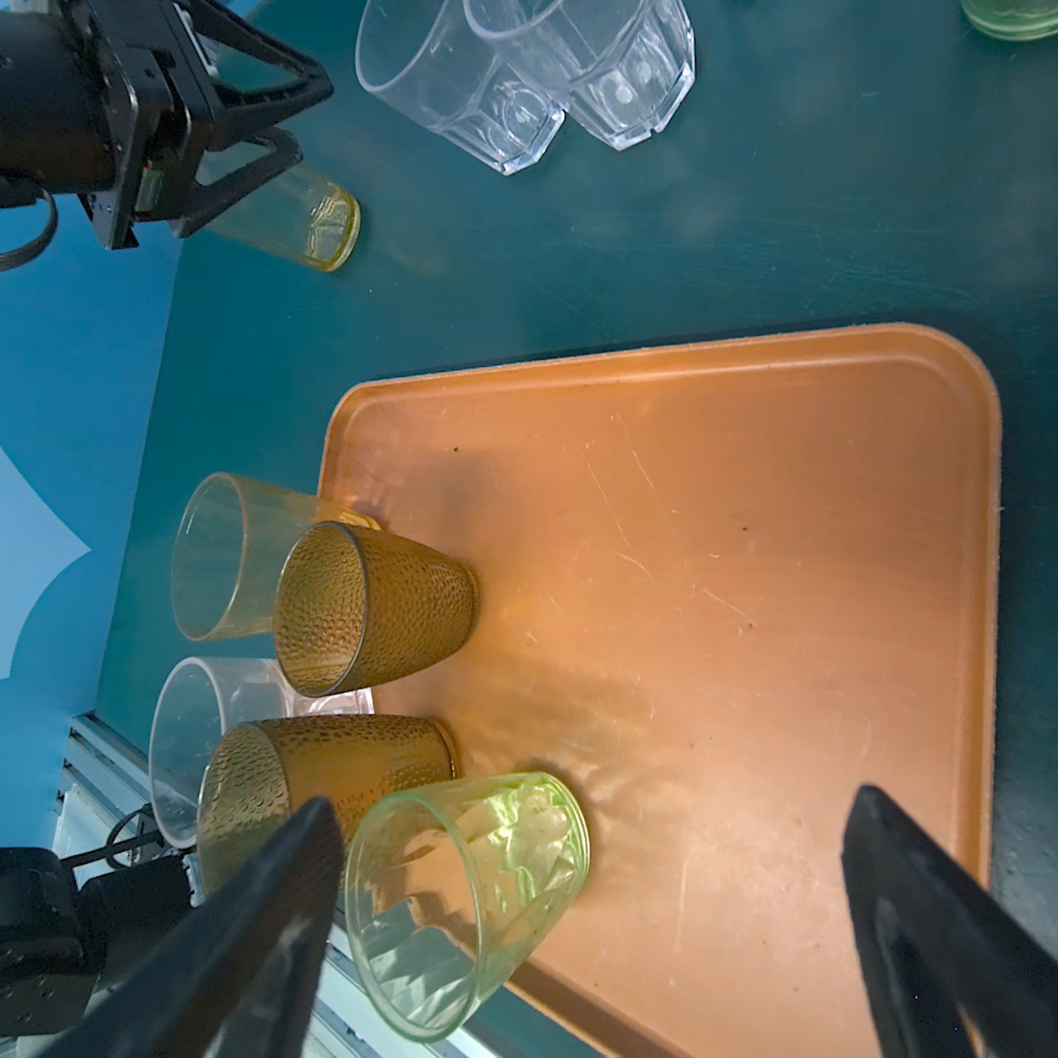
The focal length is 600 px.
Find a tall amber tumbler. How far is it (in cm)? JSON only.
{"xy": [376, 611], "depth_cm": 25.3}
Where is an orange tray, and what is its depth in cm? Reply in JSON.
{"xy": [717, 516], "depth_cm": 25.3}
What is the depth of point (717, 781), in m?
0.235
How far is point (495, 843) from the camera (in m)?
0.217
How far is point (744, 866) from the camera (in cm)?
22.5
